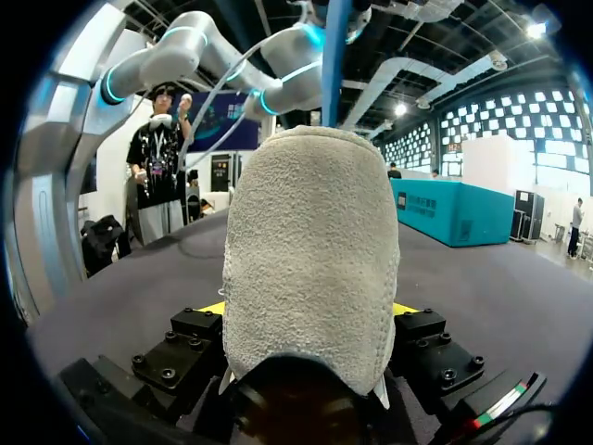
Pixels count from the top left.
### Tell me how far it is between the point at 398,197 and the point at 211,266. Use cm. No need to be exact.
57

### From where this photo was taken, how far away is the point at 211,266 in cm? No need to be exact.
24

### At what distance from the camera does the point at 398,197 appear in cm? No need to be exact.
59

### Check whether the point at 453,151 lies at a greater depth than the point at 196,257.
yes

### Is the point at 454,264 less than 20 centimeters from the camera?
no

### Can you tell if the point at 201,204 is more than 600 centimeters away from the camera?
no

### please estimate depth for the point at 215,171
Use cm. No need to be exact.
419

